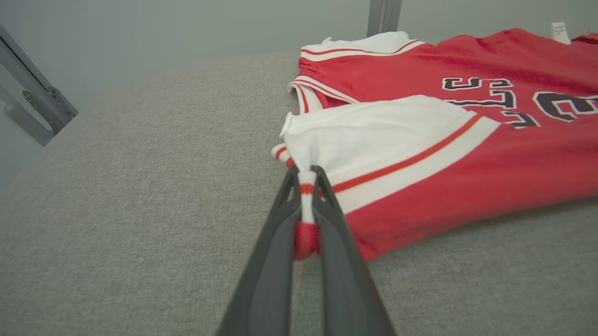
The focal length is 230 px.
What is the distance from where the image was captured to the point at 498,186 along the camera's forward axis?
0.125 meters

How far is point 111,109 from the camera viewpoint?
10.93 inches

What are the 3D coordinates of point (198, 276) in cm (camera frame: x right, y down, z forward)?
(-5.9, 6.8, 13.1)

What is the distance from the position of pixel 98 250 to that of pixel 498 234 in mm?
250

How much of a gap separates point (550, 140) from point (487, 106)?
0.225 ft

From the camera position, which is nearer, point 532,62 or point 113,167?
point 113,167

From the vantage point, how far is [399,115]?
167mm

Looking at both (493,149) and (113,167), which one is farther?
(113,167)

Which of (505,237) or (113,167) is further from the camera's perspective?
(113,167)

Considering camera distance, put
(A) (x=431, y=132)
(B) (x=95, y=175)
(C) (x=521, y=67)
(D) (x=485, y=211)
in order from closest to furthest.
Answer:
1. (D) (x=485, y=211)
2. (A) (x=431, y=132)
3. (B) (x=95, y=175)
4. (C) (x=521, y=67)

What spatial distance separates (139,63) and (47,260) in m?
0.677

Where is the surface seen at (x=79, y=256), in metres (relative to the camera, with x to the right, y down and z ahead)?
(-0.146, 0.064, 0.144)

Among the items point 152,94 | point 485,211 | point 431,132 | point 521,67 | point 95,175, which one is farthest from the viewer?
point 152,94

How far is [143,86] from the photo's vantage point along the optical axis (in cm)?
31.4

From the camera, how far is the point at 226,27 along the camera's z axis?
0.590 metres

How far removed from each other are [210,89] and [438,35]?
643 millimetres

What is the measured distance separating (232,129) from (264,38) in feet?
1.653

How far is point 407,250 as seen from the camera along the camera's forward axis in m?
0.129

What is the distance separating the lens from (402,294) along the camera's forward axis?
116mm

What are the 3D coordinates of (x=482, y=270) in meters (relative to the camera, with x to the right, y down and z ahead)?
(0.098, 0.059, 0.118)

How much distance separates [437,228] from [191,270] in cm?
14.2

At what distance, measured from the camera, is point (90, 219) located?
0.163 metres

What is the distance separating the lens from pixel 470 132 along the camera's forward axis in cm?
15.0
